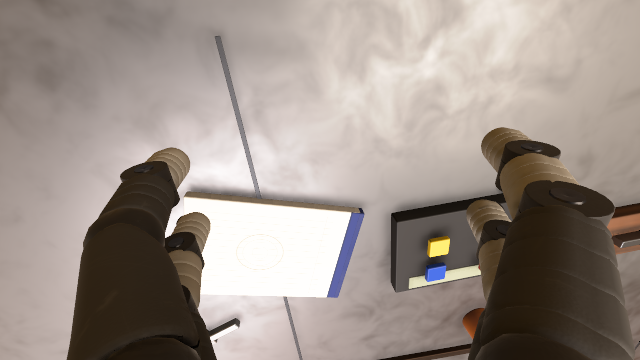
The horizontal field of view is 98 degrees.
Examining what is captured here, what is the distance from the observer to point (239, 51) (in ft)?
0.840

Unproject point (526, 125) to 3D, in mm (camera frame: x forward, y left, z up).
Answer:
(334, -247, 65)

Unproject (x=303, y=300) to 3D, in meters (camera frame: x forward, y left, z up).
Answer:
(0.422, 0.025, -0.183)

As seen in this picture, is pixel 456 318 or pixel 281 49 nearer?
pixel 281 49

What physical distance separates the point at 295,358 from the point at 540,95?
53.2 cm

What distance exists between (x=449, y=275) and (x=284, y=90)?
0.340 metres

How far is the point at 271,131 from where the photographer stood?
295 millimetres

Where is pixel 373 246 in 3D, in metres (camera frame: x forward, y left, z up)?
(0.390, -0.075, -0.093)

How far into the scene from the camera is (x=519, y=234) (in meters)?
0.063

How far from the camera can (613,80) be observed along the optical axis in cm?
32.2

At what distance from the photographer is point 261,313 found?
0.423 meters

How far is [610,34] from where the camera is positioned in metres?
0.296

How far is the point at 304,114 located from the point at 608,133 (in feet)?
1.280

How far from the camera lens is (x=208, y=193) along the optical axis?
316 millimetres

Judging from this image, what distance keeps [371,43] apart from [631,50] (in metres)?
0.298

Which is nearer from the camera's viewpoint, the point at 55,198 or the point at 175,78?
the point at 175,78

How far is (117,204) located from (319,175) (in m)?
0.252

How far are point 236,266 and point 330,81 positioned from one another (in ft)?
0.825

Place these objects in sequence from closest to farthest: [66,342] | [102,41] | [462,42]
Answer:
[102,41]
[462,42]
[66,342]

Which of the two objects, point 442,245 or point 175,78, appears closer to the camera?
point 175,78

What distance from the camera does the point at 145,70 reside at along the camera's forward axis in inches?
9.96

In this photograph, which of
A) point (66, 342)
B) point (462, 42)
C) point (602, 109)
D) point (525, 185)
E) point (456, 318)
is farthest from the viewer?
point (456, 318)

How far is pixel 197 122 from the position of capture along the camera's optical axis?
28.0cm
